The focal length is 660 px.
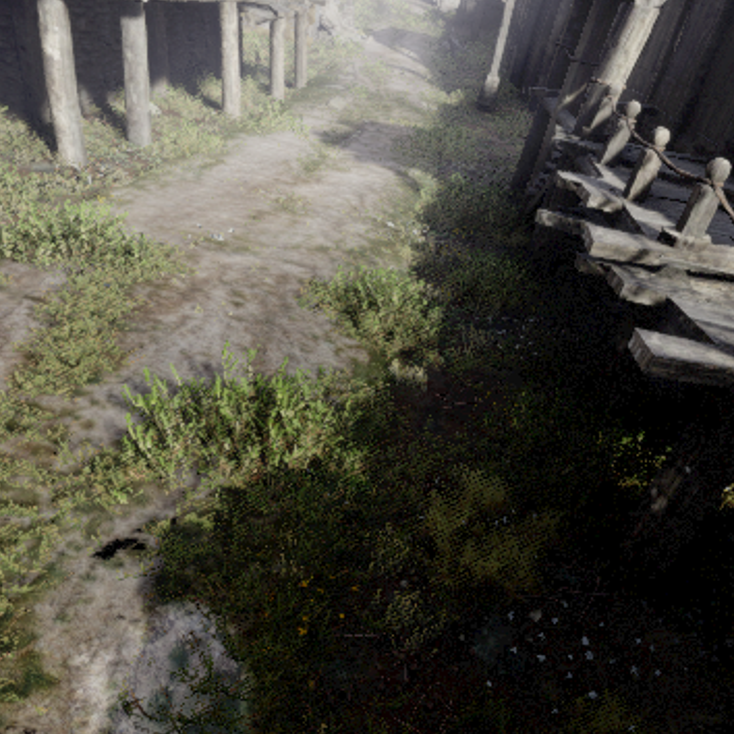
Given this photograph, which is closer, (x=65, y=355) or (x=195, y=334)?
(x=65, y=355)

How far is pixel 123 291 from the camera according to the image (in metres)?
7.39

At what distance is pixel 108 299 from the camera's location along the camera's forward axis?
7.11m

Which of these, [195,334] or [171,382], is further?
[195,334]

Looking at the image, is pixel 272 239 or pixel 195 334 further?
pixel 272 239

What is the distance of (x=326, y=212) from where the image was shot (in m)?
11.3

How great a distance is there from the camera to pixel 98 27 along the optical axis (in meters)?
15.4

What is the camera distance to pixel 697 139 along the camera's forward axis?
11.0m

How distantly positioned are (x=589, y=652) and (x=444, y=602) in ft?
3.21

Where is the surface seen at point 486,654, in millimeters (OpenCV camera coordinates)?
(768, 1844, 4068)

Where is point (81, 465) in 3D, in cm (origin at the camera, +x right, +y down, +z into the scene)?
(-199, 72, 478)

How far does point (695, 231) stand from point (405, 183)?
29.0 feet

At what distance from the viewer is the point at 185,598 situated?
12.7 ft

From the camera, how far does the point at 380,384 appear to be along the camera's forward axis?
22.5ft

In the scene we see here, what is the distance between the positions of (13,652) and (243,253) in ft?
20.6

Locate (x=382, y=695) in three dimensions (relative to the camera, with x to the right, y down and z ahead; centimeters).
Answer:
(10, 191, 371)

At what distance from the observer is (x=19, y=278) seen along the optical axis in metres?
7.21

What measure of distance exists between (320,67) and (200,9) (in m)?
8.67

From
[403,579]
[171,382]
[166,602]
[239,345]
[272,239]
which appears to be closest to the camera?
[166,602]

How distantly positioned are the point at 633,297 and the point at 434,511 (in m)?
2.38

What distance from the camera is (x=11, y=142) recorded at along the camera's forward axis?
11678 mm

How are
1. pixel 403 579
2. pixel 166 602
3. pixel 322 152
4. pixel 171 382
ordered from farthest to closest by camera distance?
1. pixel 322 152
2. pixel 171 382
3. pixel 403 579
4. pixel 166 602

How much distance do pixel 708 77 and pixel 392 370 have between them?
8607 mm
